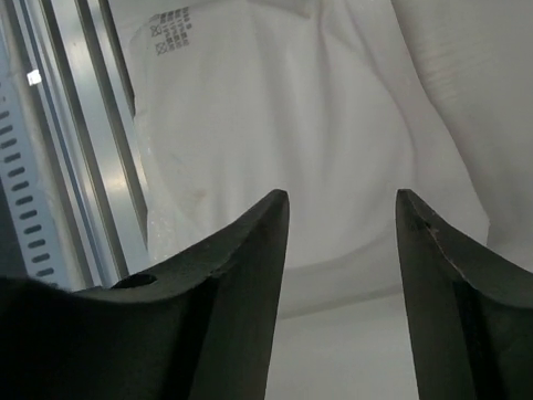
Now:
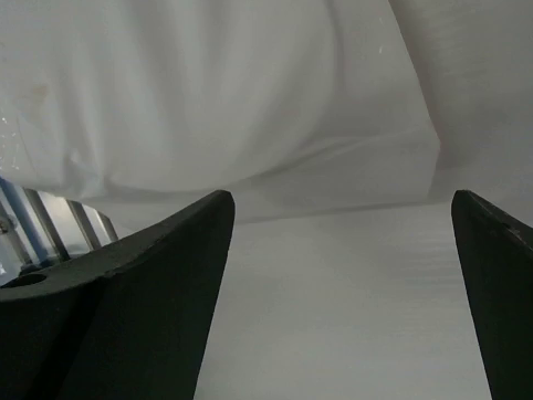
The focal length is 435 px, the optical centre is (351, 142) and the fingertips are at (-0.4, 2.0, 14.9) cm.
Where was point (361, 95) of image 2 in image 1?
[431, 188]
